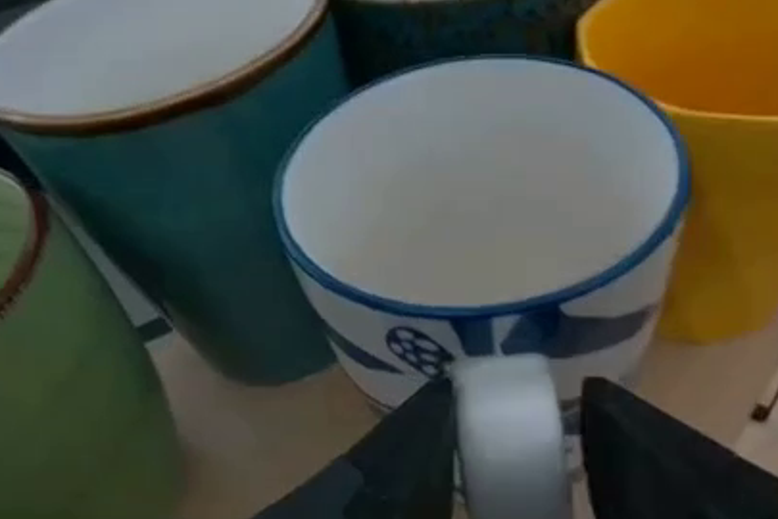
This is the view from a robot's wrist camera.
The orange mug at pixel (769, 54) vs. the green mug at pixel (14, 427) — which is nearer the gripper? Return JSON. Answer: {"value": "green mug"}
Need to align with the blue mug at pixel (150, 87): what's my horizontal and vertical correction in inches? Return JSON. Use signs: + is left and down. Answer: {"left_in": 3.1, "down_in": -2.1}
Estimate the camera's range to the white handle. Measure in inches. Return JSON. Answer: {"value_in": 3.9}
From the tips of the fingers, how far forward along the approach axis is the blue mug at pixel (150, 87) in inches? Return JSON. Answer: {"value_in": 1.8}
